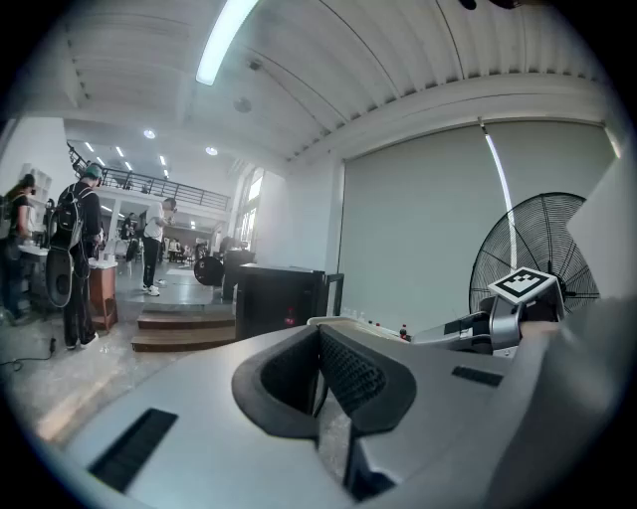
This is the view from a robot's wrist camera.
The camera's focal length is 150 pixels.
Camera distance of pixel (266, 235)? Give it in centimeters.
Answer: about 328.7 centimeters
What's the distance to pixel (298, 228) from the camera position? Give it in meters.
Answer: about 2.512 meters
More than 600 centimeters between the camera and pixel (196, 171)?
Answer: no
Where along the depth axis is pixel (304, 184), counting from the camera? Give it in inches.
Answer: about 101.9 inches
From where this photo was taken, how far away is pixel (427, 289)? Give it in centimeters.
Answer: about 129.4 centimeters
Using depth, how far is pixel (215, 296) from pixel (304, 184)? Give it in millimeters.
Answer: about 2813 millimeters
